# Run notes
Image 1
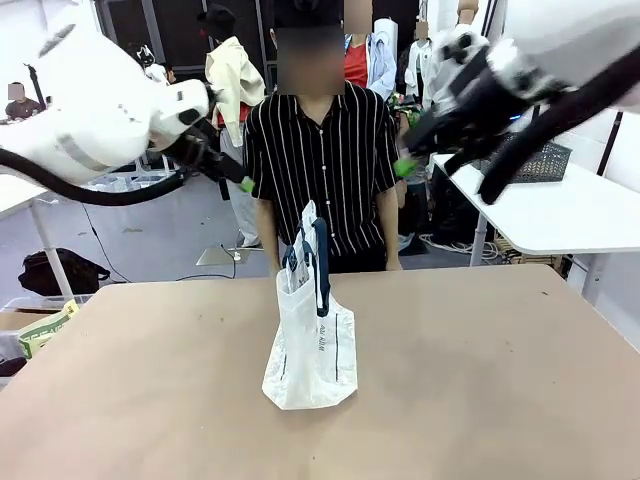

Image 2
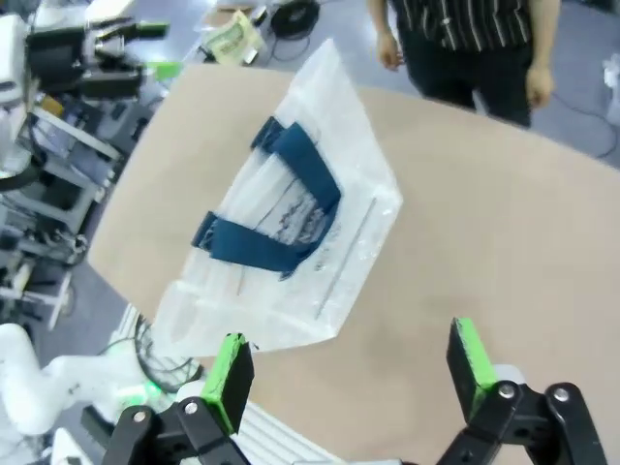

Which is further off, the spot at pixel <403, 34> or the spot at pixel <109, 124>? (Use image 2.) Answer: the spot at pixel <109, 124>
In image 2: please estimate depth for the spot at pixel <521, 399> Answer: 75 mm
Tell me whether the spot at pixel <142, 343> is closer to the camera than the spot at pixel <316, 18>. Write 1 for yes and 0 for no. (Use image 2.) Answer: 1
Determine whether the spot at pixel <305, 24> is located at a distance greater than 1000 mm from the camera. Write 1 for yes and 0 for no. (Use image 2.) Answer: 1
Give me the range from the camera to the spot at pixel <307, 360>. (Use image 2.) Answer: 523 mm
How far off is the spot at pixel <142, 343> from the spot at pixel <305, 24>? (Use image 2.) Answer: 1984 mm
